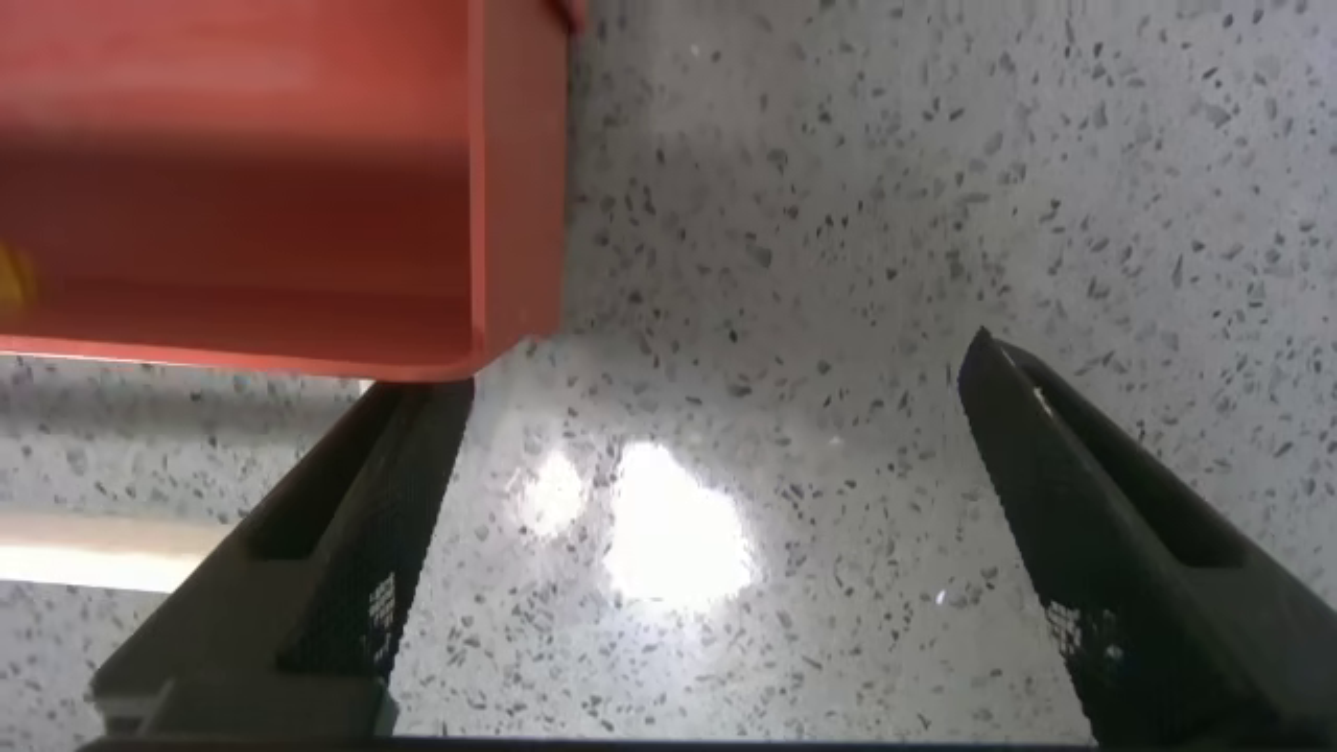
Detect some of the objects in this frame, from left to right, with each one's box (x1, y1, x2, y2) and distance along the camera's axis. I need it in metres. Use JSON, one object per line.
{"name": "red plastic bin", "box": [0, 0, 574, 380], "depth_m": 0.156}
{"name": "white strip", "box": [0, 514, 232, 593], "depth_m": 0.179}

